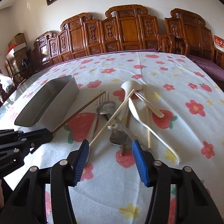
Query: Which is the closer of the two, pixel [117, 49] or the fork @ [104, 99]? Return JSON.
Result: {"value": "fork @ [104, 99]"}
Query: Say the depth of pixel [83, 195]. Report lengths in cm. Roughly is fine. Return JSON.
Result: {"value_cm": 11}
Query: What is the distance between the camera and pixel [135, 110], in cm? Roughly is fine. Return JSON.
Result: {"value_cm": 18}
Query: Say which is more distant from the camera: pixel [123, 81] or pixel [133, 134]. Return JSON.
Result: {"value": "pixel [123, 81]"}
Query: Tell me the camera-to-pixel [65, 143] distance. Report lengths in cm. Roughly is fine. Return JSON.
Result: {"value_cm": 19}
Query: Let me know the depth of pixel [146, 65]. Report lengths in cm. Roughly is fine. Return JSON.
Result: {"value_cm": 39}
